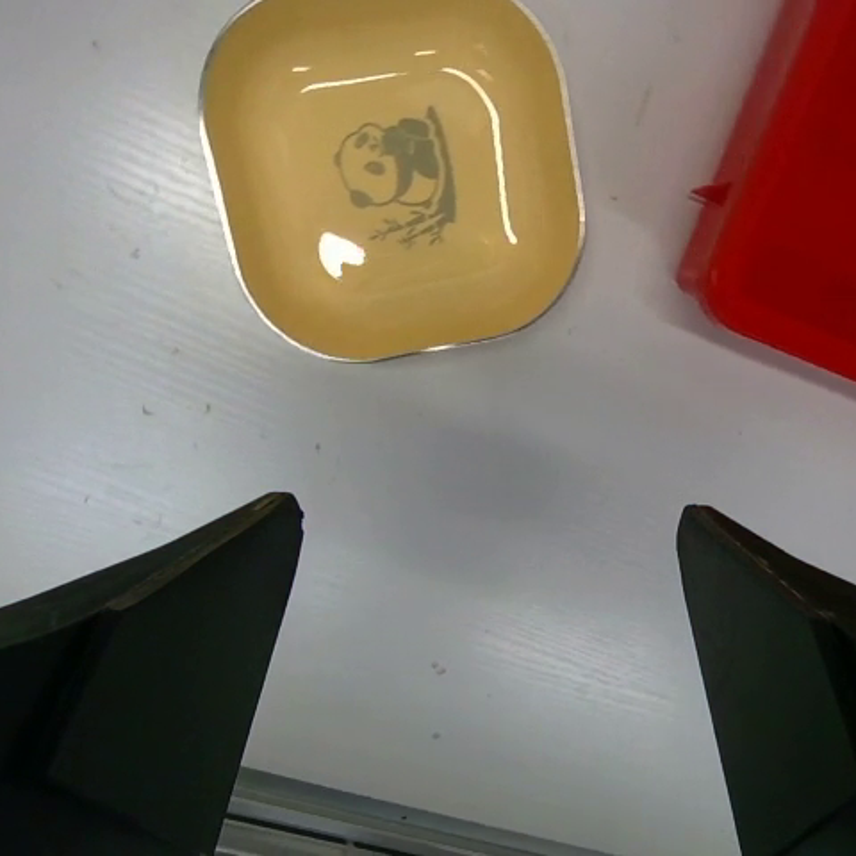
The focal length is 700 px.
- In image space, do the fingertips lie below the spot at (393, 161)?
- Yes.
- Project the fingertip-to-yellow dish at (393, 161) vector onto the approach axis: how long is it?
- Moving straight along its axis, the tool tip reaches the level of the yellow dish at (393, 161) after 20.4 centimeters.
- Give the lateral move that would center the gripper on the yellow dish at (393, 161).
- The lateral offset of the yellow dish at (393, 161) from the gripper fingertips is 4.8 centimeters left.
